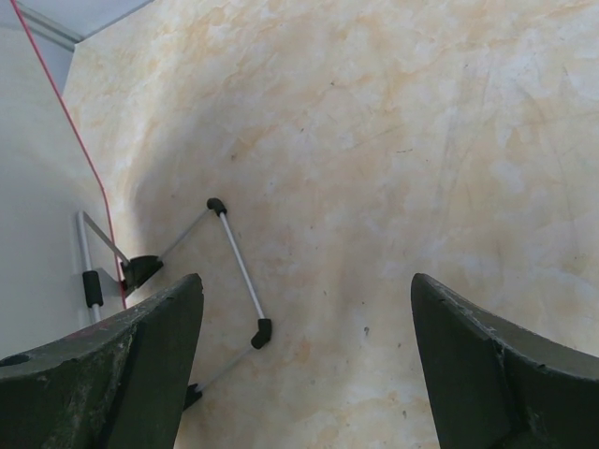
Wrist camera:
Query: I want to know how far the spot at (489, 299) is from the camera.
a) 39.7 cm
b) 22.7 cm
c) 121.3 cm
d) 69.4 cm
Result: b) 22.7 cm
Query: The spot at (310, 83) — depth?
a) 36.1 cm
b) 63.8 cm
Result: a) 36.1 cm
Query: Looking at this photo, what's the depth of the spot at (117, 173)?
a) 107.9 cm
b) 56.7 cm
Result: b) 56.7 cm
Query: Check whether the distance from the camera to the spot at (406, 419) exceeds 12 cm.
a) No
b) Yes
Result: b) Yes
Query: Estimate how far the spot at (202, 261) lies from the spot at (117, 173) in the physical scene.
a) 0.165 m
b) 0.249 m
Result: b) 0.249 m
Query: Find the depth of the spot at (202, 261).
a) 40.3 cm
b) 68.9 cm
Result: a) 40.3 cm
